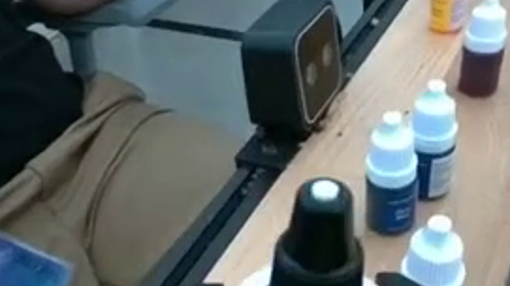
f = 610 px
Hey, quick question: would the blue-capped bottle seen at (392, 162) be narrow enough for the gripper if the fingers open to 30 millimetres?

Yes.

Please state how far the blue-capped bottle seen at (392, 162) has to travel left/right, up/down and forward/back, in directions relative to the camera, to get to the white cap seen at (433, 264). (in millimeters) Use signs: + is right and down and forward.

[+1, +30, -42]

